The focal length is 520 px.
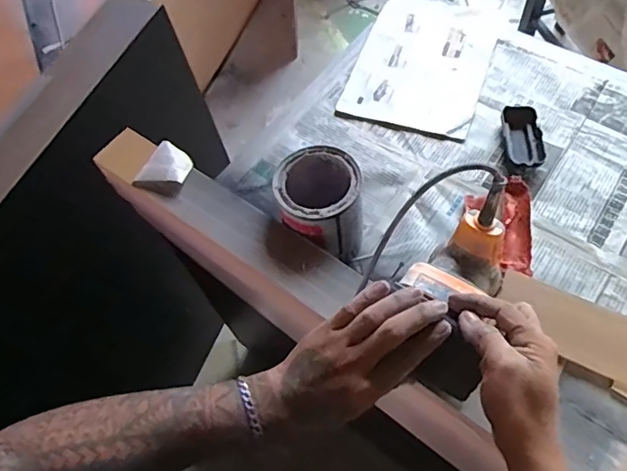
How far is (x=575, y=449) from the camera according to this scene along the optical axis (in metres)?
0.489

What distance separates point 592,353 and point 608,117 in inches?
14.38

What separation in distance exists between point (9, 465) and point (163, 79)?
644mm

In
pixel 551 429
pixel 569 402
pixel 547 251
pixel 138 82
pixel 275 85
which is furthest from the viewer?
pixel 275 85

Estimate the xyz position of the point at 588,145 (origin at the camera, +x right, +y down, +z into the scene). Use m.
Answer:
(0.406, -0.134, 0.743)

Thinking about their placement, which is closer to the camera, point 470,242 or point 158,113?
point 470,242

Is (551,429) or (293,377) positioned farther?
(293,377)

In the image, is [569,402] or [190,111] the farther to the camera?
[190,111]

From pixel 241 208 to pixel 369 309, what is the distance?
0.267 meters

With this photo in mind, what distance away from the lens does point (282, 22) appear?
201.4 cm

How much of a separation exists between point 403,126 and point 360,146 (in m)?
0.076

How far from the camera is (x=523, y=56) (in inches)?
32.88

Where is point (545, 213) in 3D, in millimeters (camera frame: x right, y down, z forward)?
(315, -30, 693)

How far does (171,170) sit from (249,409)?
341 mm

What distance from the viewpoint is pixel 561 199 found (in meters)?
0.707

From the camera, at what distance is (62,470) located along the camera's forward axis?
40.6 cm

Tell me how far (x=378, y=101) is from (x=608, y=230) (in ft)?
1.265

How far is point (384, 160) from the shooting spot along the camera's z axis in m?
0.770

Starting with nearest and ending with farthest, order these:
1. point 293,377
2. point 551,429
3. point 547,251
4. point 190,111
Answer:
point 551,429 < point 293,377 < point 547,251 < point 190,111

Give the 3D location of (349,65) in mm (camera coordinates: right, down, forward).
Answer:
(61, -287, 860)

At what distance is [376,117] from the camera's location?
0.810 metres

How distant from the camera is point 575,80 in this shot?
0.794 meters

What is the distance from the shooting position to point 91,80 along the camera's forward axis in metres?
0.793
